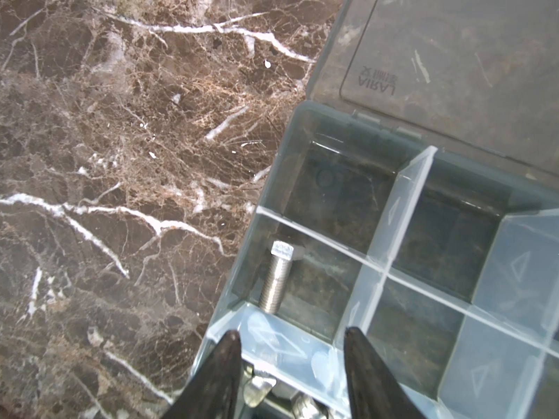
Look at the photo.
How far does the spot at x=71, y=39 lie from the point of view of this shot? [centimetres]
23.6 cm
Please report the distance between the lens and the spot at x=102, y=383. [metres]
0.204 m
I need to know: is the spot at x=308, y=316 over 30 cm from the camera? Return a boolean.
False
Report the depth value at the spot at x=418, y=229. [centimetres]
16.1 cm
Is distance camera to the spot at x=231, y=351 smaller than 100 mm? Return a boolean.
True
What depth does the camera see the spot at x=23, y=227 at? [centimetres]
23.1 cm
